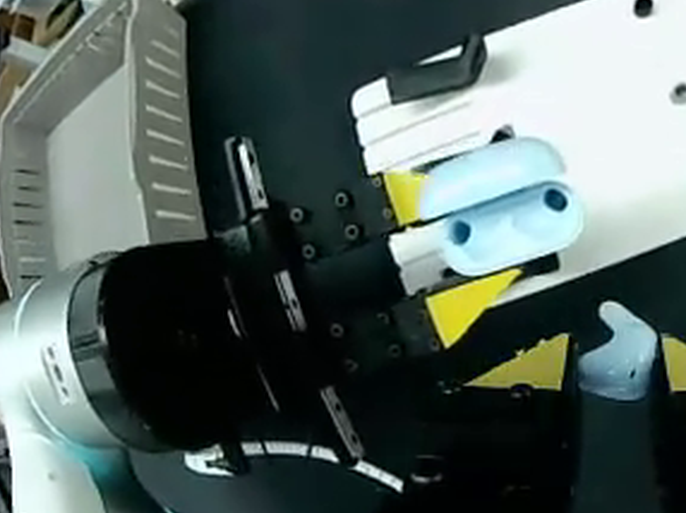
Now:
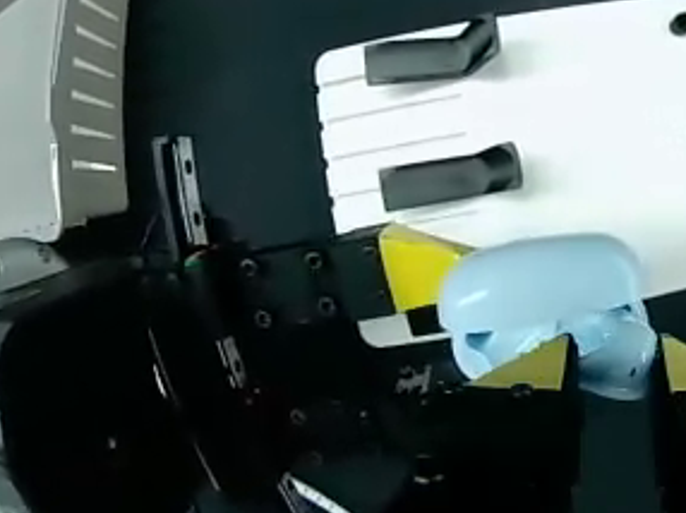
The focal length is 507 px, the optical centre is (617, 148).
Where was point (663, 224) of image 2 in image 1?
[657, 179]
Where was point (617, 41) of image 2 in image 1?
[591, 32]
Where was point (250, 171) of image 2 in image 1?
[309, 197]
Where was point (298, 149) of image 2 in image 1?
[346, 168]
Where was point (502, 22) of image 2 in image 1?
[489, 38]
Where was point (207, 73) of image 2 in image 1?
[263, 126]
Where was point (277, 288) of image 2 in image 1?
[317, 226]
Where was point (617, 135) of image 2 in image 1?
[604, 109]
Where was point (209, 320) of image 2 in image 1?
[273, 263]
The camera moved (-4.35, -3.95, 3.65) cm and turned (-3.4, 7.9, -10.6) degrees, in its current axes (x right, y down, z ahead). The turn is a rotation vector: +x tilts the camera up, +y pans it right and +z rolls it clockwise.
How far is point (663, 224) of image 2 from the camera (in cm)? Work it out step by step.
Match in image 1: (657, 179)
Lens distortion: small
Without the rotation = (657, 179) rotated by (3.4, -7.9, 10.6) degrees = (584, 149)
Shift in x = 584 - 663 = -79 px
Pixels from centre = 584 - 617 = -33 px
Depth = (focal length × move right - pixels from centre × move ahead) / shift = (507 × (-4.35) - (-33) × 3.65) / (-79) = (-2205.45 - (-120.45)) / (-79) = -2085 / (-79) = 26.4 cm
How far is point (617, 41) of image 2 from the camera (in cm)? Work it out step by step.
Match in image 1: (591, 32)
Lens distortion: small
Without the rotation = (591, 32) rotated by (3.4, -7.9, 10.6) degrees = (545, -11)
Shift in x = 545 - 617 = -72 px
Pixels from centre = 545 - 617 = -72 px
Depth = (focal length × move right - pixels from centre × move ahead) / shift = (507 × (-4.35) - (-72) × 3.65) / (-72) = (-2205.45 - (-262.8)) / (-72) = -1942.65 / (-72) = 27.0 cm
